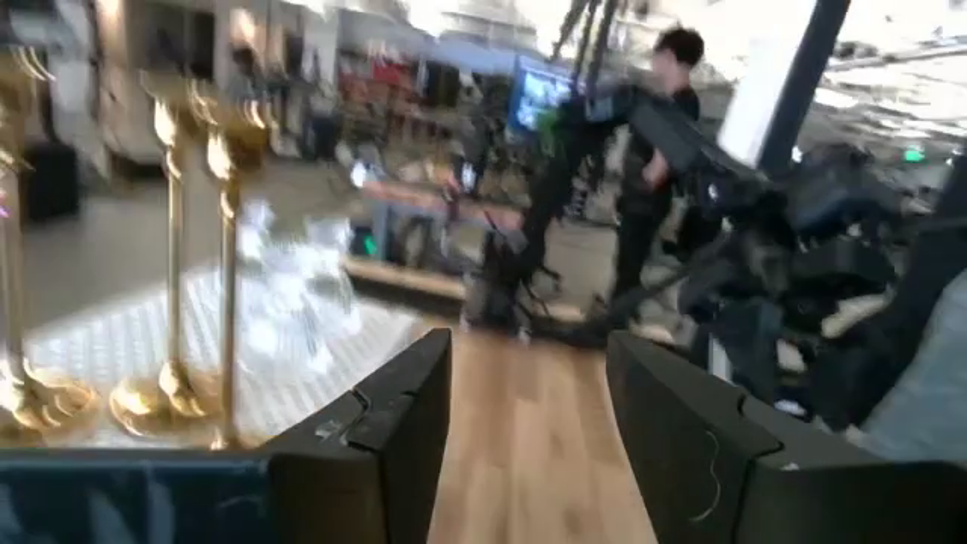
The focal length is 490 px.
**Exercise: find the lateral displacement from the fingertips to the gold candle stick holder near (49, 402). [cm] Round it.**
left by 27 cm

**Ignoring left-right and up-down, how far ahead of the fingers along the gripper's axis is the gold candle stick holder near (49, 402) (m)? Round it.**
0.15 m

